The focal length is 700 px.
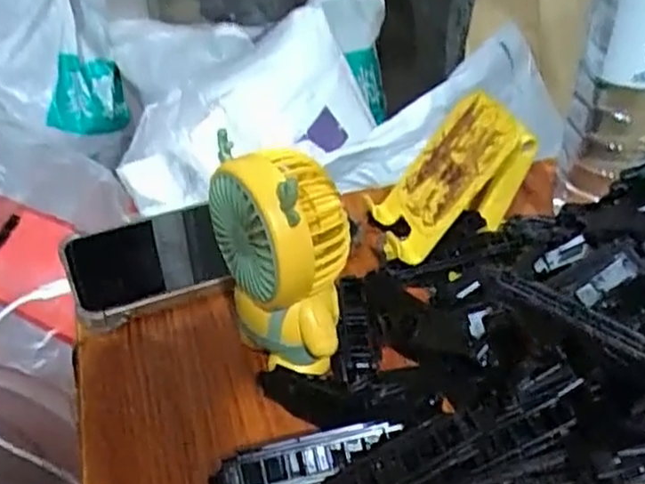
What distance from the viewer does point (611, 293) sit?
0.950ft

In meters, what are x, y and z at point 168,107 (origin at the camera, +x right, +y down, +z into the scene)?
(-0.155, -0.135, 0.689)

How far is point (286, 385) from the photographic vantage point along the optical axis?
0.320 meters

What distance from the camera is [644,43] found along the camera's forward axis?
354 mm

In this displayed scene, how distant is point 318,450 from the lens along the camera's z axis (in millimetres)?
278

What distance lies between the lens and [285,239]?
0.893 feet

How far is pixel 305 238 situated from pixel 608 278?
12.4 centimetres

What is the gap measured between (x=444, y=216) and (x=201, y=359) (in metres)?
0.147

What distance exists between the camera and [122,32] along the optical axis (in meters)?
1.042

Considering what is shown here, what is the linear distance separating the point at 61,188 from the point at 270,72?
38.3 cm

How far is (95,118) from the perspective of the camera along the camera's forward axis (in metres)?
1.028

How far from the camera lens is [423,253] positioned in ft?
1.234

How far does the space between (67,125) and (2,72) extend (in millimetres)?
146

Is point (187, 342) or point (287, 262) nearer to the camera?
point (287, 262)

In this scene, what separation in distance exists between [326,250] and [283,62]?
62.0 cm

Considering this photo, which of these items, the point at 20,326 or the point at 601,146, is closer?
the point at 601,146

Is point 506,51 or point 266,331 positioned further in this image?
point 506,51

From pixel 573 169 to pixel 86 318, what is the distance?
28.6 centimetres

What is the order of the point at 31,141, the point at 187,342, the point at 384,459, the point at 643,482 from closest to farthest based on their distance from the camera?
the point at 643,482
the point at 384,459
the point at 187,342
the point at 31,141

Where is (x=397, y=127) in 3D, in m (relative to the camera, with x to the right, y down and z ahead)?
(0.069, -0.107, 0.657)

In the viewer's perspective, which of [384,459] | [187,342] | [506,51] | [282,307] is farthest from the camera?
[506,51]

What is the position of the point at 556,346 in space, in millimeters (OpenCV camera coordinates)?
(94, 42, 287)

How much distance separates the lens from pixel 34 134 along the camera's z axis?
1.007m
